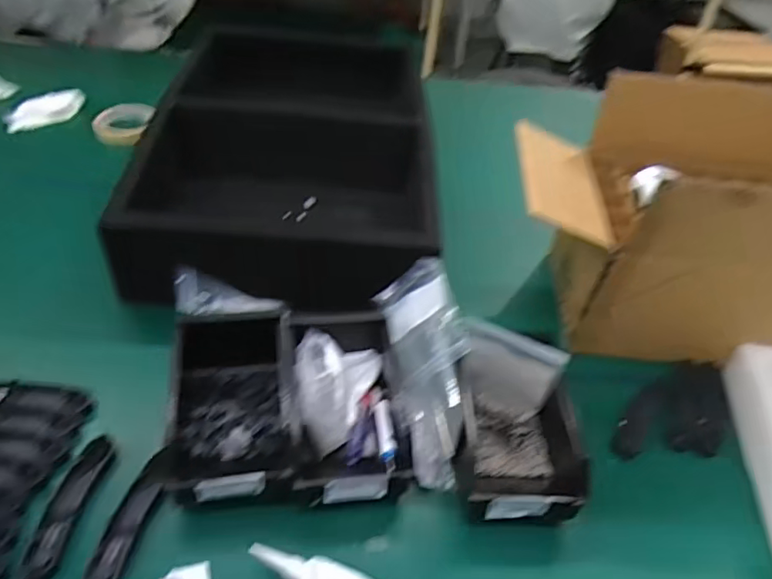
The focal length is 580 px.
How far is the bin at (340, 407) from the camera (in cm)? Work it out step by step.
Edge pixels: (345, 318), (343, 503)
True size ~ 17.6 cm
Size in pixels = sqrt((345 - 343)**2 + (503 - 318)**2) = 185 px
Depth = focal length * true size / size in pixels = 580 * 17.6 / 185 = 55.2 cm
